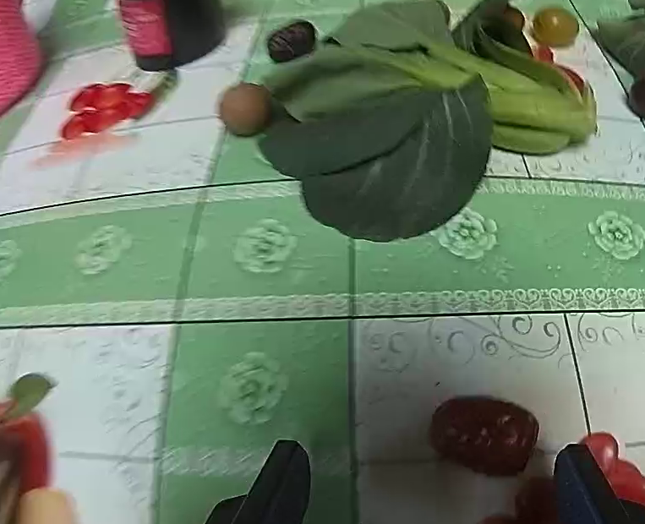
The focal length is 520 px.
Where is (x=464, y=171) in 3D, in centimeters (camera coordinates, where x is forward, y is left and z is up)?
(17.5, -4.8, 3.2)

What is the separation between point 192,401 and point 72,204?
116 millimetres

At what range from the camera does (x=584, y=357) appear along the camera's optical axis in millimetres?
142

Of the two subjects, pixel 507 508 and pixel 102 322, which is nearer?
pixel 507 508

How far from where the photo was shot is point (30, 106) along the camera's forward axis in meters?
0.274

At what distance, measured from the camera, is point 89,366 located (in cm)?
16.2

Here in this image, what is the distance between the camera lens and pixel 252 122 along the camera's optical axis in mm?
209

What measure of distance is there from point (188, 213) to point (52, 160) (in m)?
0.099

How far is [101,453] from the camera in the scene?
14.3 cm

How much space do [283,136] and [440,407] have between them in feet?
0.398

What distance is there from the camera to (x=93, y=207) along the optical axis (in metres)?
0.207

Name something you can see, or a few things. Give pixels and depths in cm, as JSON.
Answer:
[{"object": "dark jar", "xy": [170, 3], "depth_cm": 23.6}, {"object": "dark wrinkled fruit", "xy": [290, 39], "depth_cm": 24.3}, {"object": "brown round fruit", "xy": [245, 110], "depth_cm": 20.7}, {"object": "green-yellow fruit", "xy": [556, 23], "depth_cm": 23.8}]

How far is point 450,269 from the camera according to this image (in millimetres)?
167

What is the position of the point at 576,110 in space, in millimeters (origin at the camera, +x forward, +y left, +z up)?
(179, -95, 62)

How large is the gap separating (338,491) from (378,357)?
1.62 inches

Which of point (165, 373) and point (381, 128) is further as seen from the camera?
point (381, 128)

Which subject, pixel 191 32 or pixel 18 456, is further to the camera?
pixel 191 32

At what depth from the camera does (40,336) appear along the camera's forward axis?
172mm
